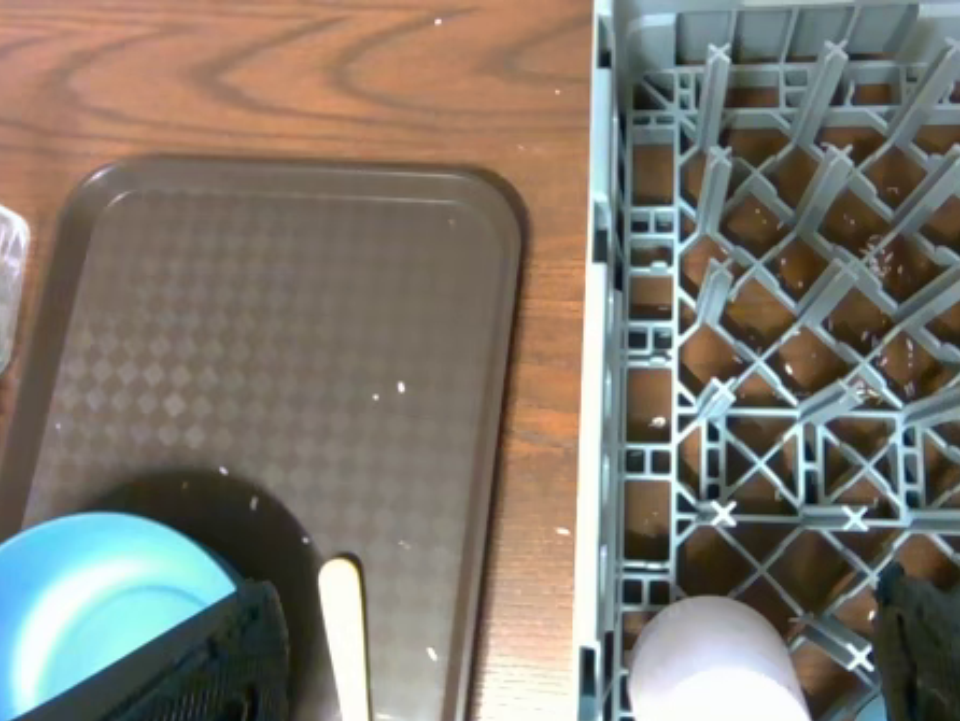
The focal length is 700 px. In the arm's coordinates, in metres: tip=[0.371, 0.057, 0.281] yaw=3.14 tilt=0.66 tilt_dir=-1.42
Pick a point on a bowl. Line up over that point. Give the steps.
Bowl: pixel (95, 580)
Spot straight below the gripper: (627, 568)
Error right in the picture ≈ -0.299 m
Error up in the picture ≈ -0.010 m
Picture right, in the arm's axes = (cos(yaw), sin(yaw)) = (cos(3.14), sin(3.14)) = (-1.000, 0.002)
Picture up, in the arm's axes = (-sin(yaw), cos(yaw)) = (-0.002, -1.000)
Move = error right · picture right + error up · picture up = -0.299 · (-1.000, 0.002) + (-0.010) · (-0.002, -1.000) = (0.299, 0.009) m
Goal = tip + move = (0.371, 0.057) + (0.299, 0.009) = (0.670, 0.066) m
Distance to move = √(0.299² + 0.009²) = 0.299 m
Lined up to begin with (within 0.02 m)? 0.299 ≥ 0.02, so no
